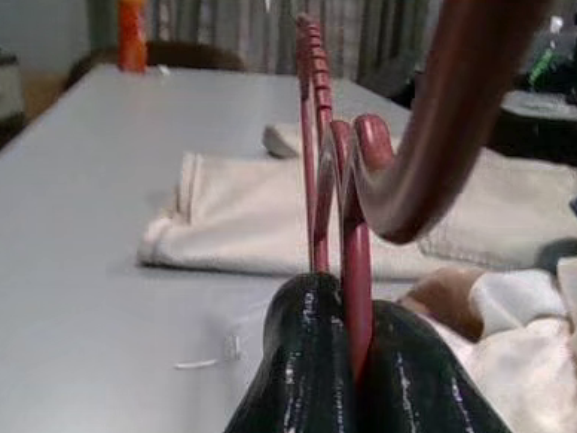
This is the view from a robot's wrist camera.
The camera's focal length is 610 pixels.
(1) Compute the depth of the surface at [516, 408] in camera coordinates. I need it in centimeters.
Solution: It's about 25.3 cm away.
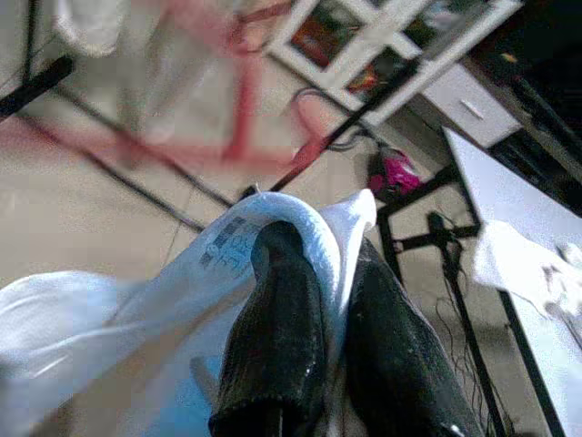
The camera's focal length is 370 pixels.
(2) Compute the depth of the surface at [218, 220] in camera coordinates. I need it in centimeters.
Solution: It's about 11.6 cm away.
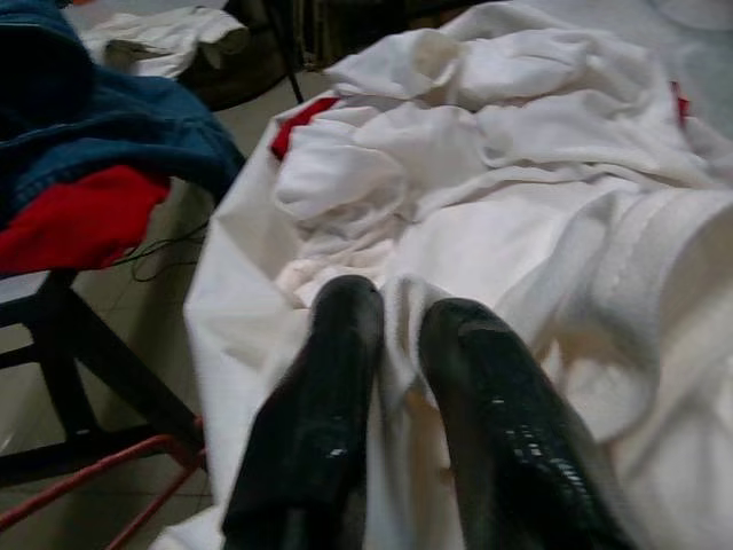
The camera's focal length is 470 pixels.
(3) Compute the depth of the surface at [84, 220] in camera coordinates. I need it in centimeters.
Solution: It's about 26.9 cm away.
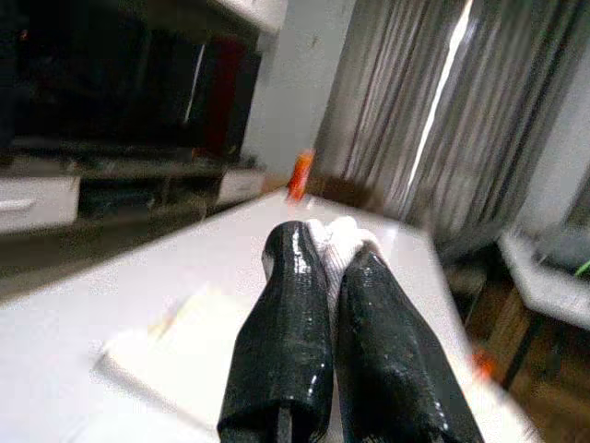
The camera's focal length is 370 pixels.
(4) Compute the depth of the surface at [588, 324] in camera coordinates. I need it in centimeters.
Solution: It's about 103.8 cm away.
